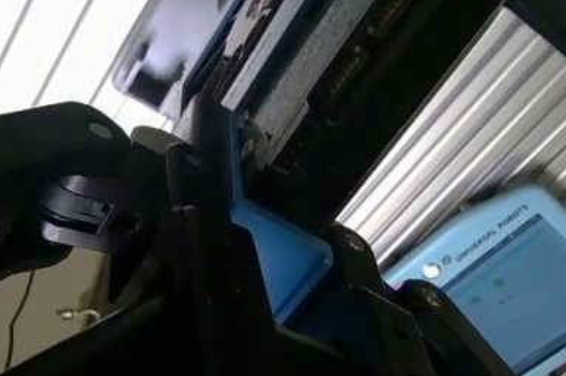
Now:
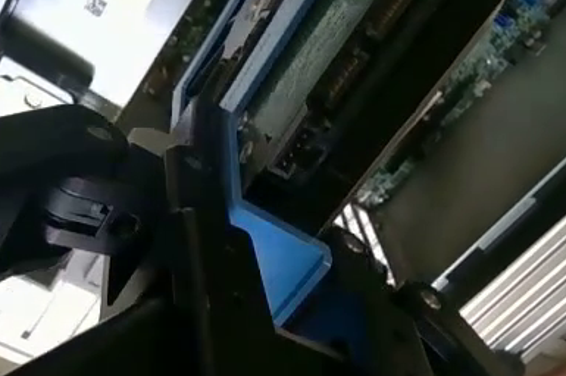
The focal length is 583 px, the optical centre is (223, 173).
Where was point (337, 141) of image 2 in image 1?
moved
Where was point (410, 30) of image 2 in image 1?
moved
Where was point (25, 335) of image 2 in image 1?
hidden
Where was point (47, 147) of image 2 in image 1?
on the gripper
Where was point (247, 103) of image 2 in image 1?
moved
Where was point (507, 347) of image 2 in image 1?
out of view
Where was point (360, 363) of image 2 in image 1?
on the gripper
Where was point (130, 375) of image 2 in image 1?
on the gripper
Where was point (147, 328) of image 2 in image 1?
on the gripper
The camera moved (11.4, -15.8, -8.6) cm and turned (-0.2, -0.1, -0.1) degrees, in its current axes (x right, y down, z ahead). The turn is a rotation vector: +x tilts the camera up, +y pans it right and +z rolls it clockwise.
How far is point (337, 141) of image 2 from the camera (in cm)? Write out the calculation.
In image 1: it moved, so can't triangulate
Depth ≈ 13.2 cm
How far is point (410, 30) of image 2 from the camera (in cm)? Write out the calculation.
In image 1: it moved, so can't triangulate
Depth ≈ 12.3 cm
